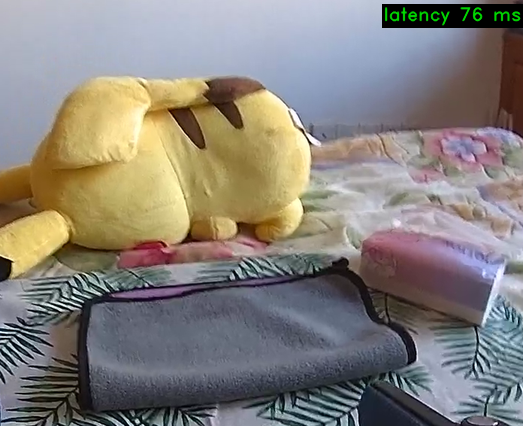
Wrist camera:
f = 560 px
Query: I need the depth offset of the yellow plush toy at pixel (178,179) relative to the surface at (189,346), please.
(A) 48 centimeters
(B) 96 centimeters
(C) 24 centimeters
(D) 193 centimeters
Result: C
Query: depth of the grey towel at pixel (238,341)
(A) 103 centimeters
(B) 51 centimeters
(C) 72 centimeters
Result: B
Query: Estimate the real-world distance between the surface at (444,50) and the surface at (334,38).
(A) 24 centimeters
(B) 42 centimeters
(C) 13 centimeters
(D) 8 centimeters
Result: B
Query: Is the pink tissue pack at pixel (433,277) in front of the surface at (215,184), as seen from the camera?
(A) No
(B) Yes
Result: B
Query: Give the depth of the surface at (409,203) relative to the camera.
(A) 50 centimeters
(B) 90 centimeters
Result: B
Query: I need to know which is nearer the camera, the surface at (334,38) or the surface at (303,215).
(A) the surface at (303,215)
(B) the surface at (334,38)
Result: A
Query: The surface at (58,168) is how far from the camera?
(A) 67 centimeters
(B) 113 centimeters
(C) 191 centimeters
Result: A
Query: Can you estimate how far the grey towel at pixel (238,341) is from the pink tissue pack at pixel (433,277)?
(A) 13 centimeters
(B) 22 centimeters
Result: B
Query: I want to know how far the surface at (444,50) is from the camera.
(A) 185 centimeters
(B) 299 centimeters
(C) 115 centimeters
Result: A
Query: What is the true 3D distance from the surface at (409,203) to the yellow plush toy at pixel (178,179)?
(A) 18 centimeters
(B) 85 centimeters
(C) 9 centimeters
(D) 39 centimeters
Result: D
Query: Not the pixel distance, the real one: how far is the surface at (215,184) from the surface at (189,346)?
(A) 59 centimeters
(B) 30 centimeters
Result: B
